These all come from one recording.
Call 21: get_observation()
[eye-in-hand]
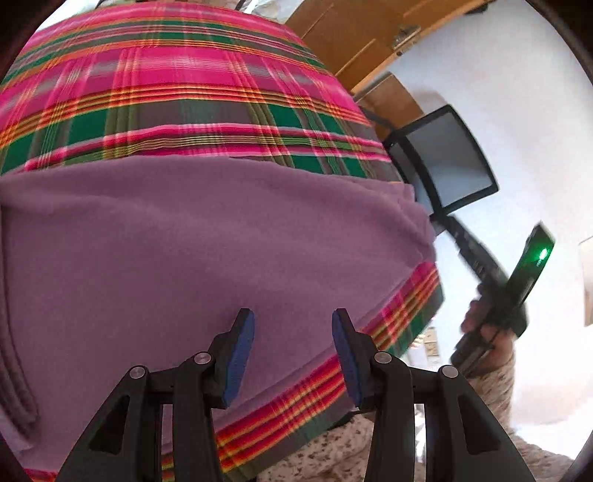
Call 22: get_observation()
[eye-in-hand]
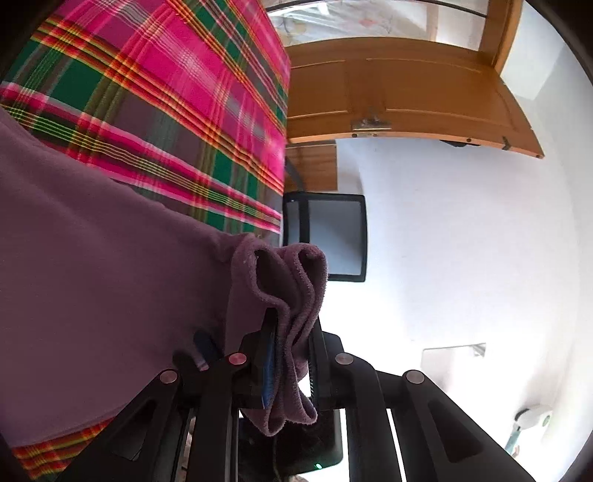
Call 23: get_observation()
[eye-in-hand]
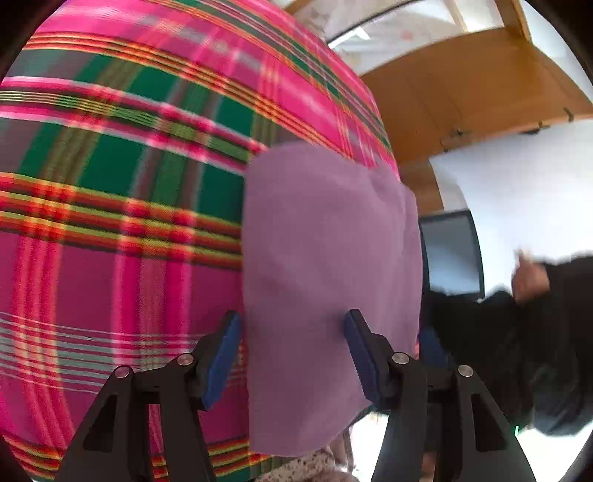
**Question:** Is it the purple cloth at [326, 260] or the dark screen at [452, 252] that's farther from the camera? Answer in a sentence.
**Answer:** Measured from the camera, the farther of the purple cloth at [326, 260] and the dark screen at [452, 252] is the dark screen.

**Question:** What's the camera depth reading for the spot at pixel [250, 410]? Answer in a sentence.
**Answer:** Seen from the camera, the spot at pixel [250, 410] lies at a depth of 11.4 cm.

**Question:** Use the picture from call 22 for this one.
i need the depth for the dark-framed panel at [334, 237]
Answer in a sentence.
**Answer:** From the lens, the dark-framed panel at [334, 237] is about 104.0 cm away.

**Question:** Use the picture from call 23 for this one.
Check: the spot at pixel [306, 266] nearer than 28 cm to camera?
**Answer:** yes

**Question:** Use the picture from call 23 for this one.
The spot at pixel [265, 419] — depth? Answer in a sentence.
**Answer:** The spot at pixel [265, 419] lies at roughly 11.3 cm from the camera.

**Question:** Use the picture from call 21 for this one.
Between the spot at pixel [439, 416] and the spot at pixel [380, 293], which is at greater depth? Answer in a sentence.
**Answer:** Of the spot at pixel [439, 416] and the spot at pixel [380, 293], the one sitting further away is the spot at pixel [380, 293].

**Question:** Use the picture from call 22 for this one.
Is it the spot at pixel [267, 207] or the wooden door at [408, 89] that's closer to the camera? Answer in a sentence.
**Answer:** The spot at pixel [267, 207] and the wooden door at [408, 89] differ in depth, and the closer of them is the spot at pixel [267, 207].

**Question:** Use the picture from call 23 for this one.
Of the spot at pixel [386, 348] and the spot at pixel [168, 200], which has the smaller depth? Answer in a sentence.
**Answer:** From the camera's viewpoint, the closer of the spot at pixel [386, 348] and the spot at pixel [168, 200] is the spot at pixel [386, 348].

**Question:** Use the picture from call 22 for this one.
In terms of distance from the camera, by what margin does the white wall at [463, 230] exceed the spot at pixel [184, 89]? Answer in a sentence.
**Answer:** From the camera, the white wall at [463, 230] is more distant than the spot at pixel [184, 89] by 73.4 cm.

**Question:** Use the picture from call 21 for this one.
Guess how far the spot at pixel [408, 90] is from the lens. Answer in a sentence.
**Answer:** The scene depth at the spot at pixel [408, 90] is 79.0 cm.

